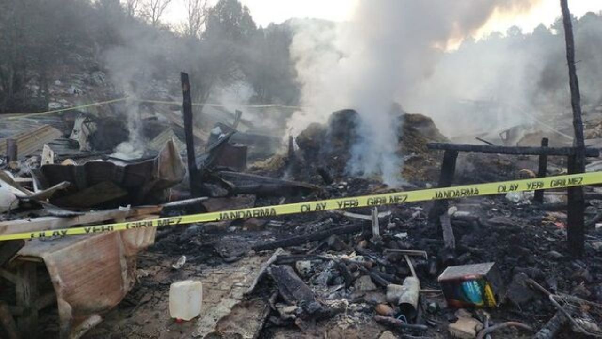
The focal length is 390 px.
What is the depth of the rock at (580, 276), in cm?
431.2
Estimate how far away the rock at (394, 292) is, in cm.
418.4
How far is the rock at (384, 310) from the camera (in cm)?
399.6
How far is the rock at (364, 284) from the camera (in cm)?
456.2
